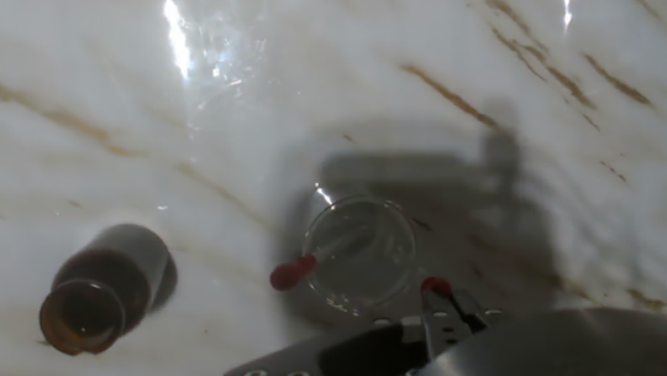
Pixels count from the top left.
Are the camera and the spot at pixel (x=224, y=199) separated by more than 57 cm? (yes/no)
No.

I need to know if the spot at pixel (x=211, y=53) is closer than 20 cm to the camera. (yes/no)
No.

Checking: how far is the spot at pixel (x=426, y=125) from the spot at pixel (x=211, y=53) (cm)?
About 16.2 cm, straight-line.

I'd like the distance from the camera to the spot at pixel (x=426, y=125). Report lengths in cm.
The camera is 41.4 cm from the spot at pixel (x=426, y=125).

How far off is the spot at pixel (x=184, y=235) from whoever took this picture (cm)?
40.6 cm, roughly.

